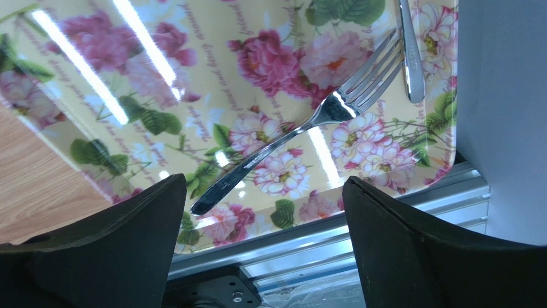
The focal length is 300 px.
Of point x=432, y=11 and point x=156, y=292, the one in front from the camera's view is point x=156, y=292.
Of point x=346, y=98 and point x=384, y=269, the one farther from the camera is point x=346, y=98.
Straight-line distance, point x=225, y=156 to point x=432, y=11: 5.3in.
